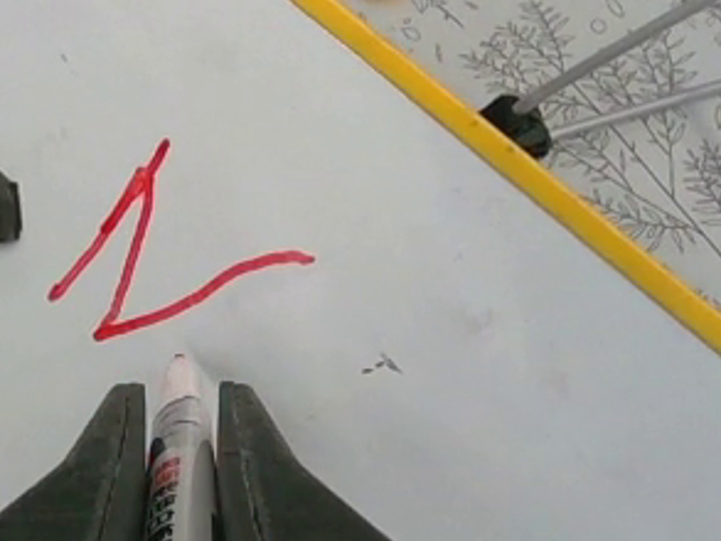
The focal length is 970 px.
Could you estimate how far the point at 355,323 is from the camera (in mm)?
201

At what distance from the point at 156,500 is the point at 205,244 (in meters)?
0.097

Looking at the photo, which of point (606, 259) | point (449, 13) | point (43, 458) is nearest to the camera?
point (606, 259)

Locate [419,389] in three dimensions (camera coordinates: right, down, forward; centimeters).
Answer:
(1.1, 2.4, 20.1)

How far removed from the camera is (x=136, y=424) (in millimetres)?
126

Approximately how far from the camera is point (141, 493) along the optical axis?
109 mm

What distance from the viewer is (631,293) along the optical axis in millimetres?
193

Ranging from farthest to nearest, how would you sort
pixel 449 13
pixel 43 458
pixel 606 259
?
pixel 449 13, pixel 43 458, pixel 606 259

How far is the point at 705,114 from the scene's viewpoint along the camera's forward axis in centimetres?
39.7

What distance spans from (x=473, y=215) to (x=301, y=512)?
10.8cm

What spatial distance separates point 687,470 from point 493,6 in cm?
26.6

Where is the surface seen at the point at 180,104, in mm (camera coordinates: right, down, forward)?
(-37, -35, 198)

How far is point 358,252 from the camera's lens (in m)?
0.199

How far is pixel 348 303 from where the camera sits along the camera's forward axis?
0.657 ft

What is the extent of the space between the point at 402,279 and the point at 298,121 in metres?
0.038

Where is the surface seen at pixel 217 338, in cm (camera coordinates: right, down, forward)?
(-3.1, 1.4, 20.5)

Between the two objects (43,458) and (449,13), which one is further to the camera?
(449,13)

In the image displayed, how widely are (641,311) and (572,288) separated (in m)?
0.013

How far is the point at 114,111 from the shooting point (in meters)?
0.200

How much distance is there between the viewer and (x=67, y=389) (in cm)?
21.1

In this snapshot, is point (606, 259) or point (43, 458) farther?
point (43, 458)
